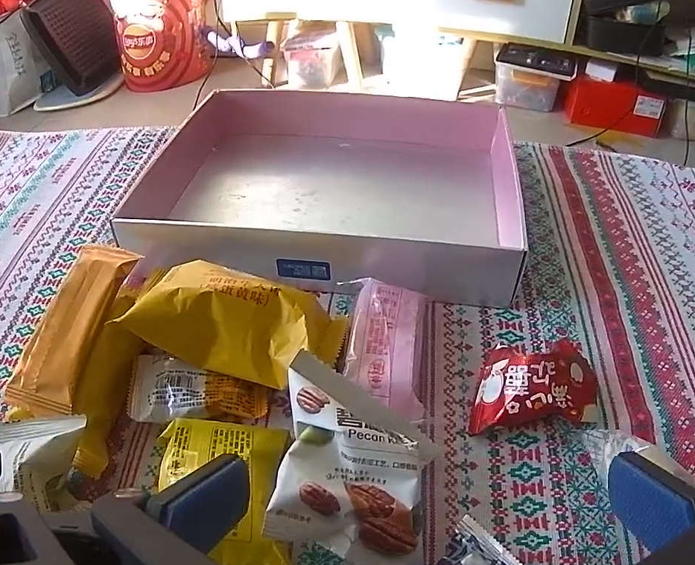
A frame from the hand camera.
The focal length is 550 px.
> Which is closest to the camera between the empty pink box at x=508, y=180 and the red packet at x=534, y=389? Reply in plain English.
The red packet is closer to the camera.
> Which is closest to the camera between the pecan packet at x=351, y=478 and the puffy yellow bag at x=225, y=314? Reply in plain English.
The pecan packet is closer to the camera.
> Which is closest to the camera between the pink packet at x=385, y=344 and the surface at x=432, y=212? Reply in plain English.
The pink packet at x=385, y=344 is closer to the camera.
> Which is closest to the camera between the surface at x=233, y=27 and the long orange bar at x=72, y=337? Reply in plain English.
The long orange bar at x=72, y=337 is closer to the camera.
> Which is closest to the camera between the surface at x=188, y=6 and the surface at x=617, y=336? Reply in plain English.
The surface at x=617, y=336 is closer to the camera.
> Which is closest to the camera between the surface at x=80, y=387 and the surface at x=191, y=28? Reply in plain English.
The surface at x=80, y=387 is closer to the camera.
